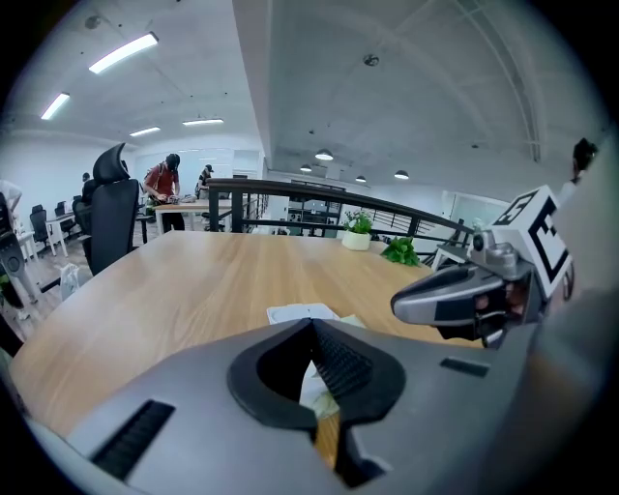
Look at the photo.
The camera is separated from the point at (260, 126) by 211.2 cm.
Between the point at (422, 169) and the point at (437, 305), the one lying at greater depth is the point at (422, 169).
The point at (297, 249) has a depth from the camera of 55.9 cm.
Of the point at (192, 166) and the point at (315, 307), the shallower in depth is the point at (315, 307).
